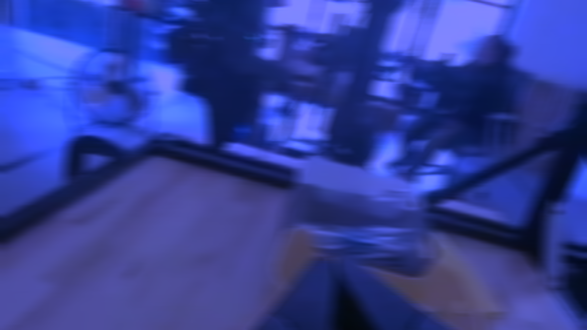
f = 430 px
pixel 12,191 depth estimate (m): 2.31
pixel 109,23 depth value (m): 4.63
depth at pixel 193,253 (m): 0.55
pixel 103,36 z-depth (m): 4.68
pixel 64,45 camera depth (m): 4.71
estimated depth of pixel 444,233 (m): 0.79
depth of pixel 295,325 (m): 0.07
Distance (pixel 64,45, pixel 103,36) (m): 0.44
